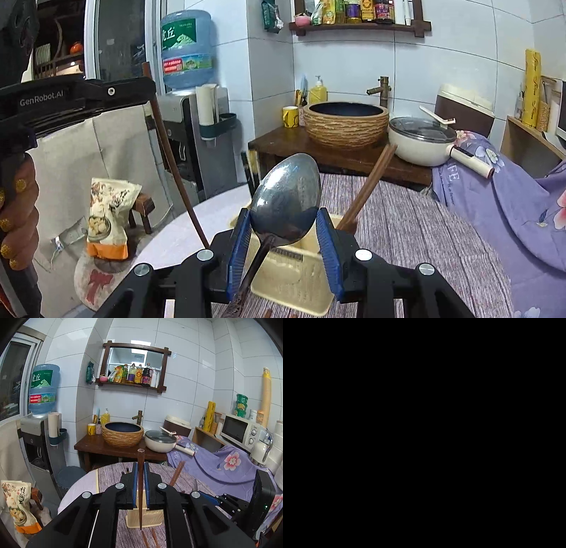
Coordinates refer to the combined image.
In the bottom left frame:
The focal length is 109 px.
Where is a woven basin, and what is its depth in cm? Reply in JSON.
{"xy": [123, 433], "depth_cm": 81.6}
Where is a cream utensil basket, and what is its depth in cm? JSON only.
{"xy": [145, 520], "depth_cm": 27.2}
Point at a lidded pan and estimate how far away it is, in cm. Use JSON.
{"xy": [160, 441], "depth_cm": 83.9}
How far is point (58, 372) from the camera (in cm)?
56.5
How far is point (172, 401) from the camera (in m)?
1.178
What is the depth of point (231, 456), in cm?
63.9
